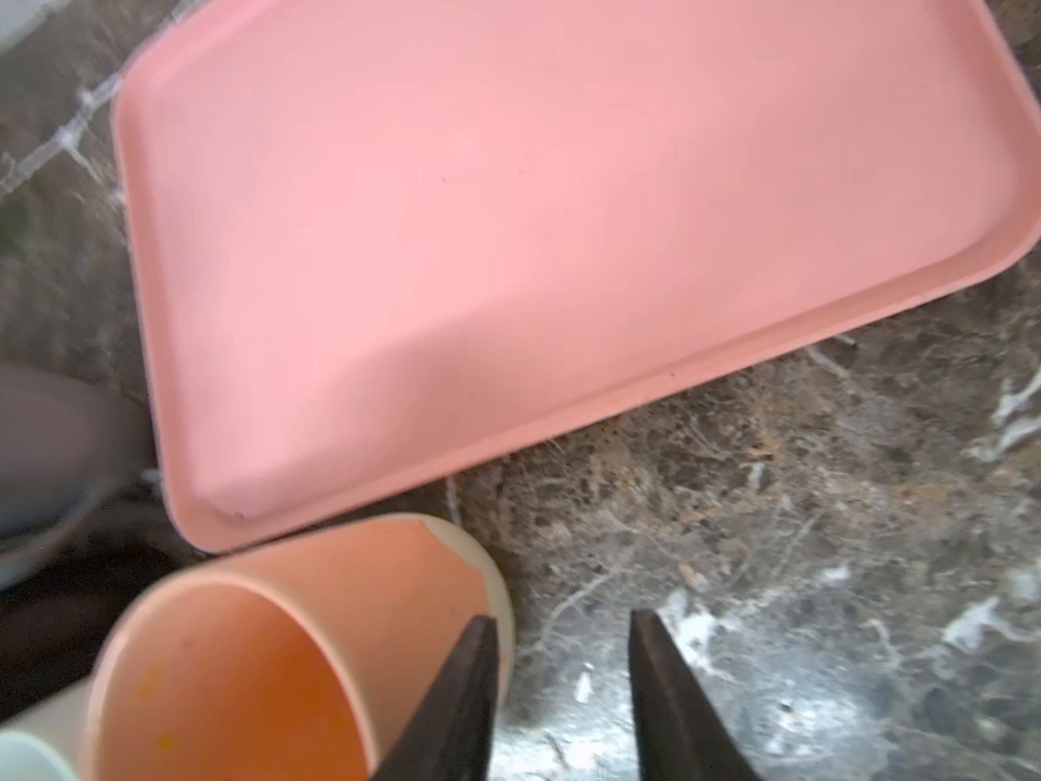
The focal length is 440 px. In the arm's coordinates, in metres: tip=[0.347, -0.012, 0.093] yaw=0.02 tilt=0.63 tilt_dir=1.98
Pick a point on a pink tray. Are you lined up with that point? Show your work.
Pink tray: pixel (483, 218)
Spot straight below the gripper: (614, 544)
Gap right in the picture: about -0.055 m
Gap up in the picture: about 0.131 m
Picture right, in the arm's axes = (cos(yaw), sin(yaw)) = (cos(0.02), sin(0.02)) = (1.000, 0.020)
Picture up, in the arm's axes = (-sin(yaw), cos(yaw)) = (-0.020, 1.000)
Move = gap right * picture right + gap up * picture up = -0.055 * (1.000, 0.020) + 0.131 * (-0.020, 1.000) = (-0.058, 0.130) m
Target = tip + move = (0.347, -0.012) + (-0.058, 0.130) = (0.289, 0.118) m
Distance to move = sqrt((-0.058)^2 + 0.130^2) = 0.142 m
Lined up (within 0.02 m)? 0.142 >= 0.02, so no
